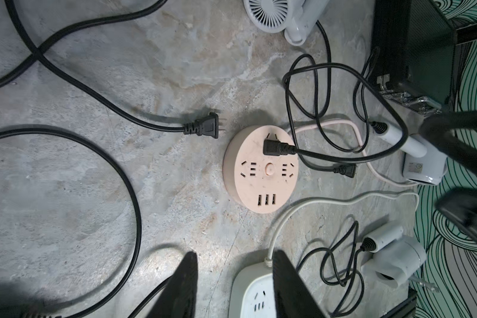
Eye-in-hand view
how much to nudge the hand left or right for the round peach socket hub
Right by 31 mm.
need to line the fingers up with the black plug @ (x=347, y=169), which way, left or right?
Right.
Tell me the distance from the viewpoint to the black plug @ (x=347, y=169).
377 mm.
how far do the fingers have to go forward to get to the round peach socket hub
146 mm.
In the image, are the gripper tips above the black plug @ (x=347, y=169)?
No.
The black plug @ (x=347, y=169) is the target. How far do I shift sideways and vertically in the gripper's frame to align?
Right by 212 mm and down by 122 mm.
